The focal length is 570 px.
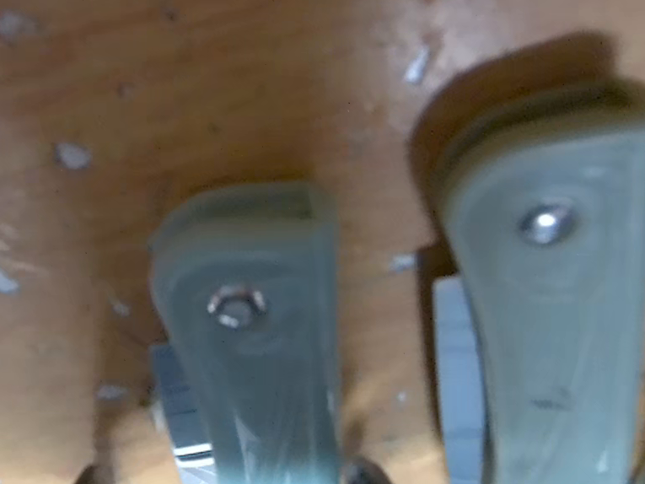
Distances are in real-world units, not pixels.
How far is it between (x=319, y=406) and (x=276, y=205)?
2.8 cm

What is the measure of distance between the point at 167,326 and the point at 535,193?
0.042m

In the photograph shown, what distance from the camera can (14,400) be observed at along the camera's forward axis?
81mm

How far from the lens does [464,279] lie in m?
0.070

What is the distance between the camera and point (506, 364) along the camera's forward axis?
0.077m

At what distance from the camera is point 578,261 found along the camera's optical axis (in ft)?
0.221

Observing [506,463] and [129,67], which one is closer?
[129,67]

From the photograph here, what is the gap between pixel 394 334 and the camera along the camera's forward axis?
8.2cm

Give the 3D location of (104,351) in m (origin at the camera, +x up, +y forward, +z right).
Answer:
(-0.014, 0.077, -0.031)

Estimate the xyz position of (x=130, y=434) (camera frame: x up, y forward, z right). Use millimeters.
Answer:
(-28, 90, -31)

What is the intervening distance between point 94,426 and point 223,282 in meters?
0.042

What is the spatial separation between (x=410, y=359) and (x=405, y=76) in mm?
42

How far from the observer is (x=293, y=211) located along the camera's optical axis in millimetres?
61

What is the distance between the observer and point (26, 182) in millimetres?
58

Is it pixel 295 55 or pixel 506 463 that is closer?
pixel 295 55

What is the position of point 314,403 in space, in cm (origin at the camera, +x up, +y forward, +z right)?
(-1.9, 7.6, -0.2)

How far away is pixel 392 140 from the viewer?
0.062 m

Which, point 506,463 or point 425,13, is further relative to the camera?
point 506,463

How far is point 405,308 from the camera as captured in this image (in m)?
0.079

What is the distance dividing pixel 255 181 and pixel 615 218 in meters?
0.037
